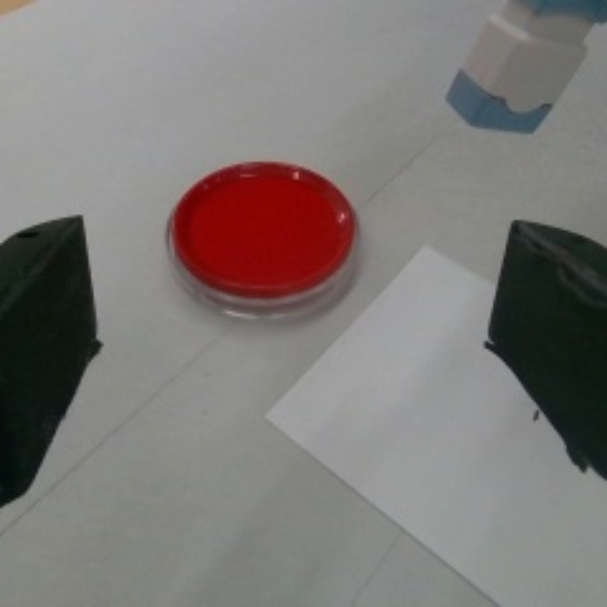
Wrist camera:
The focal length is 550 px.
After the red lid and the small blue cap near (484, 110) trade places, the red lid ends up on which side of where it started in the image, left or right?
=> right
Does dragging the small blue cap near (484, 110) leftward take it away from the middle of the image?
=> no
